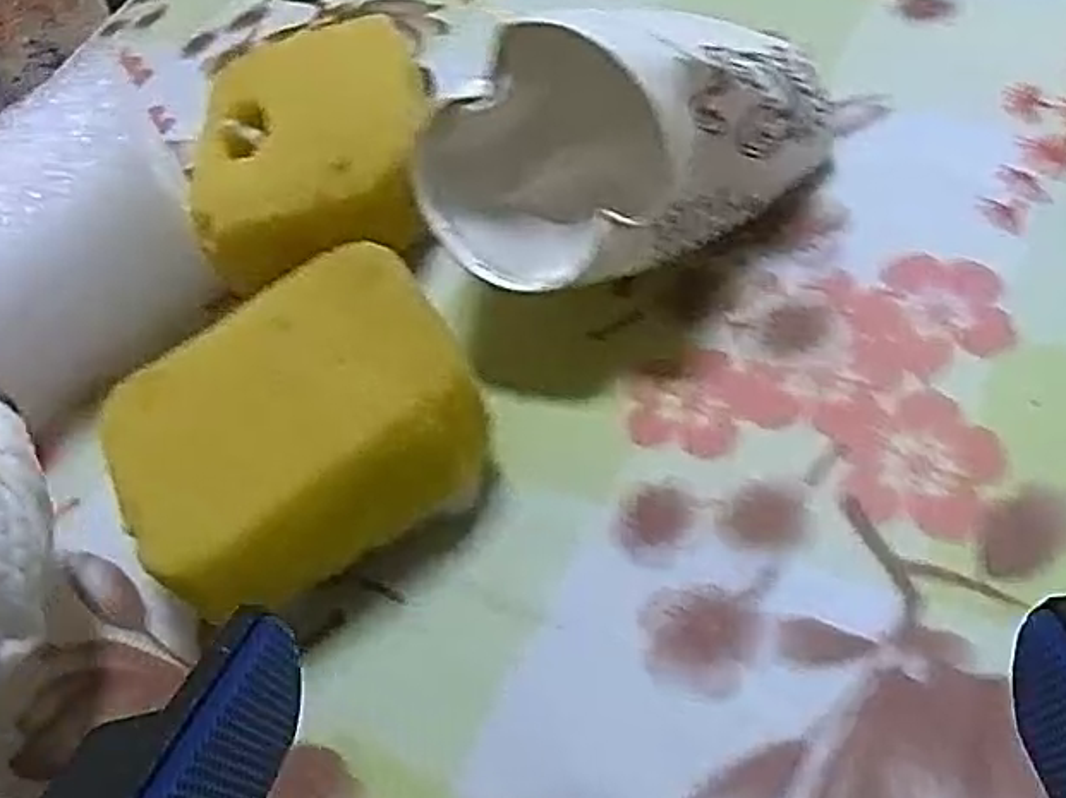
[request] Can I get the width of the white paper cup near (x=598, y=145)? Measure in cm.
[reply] 4.8 cm
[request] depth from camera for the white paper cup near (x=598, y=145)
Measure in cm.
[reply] 18.3 cm
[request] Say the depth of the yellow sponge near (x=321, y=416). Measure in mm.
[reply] 171 mm
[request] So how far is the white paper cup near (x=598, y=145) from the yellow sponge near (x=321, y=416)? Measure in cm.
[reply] 6.7 cm
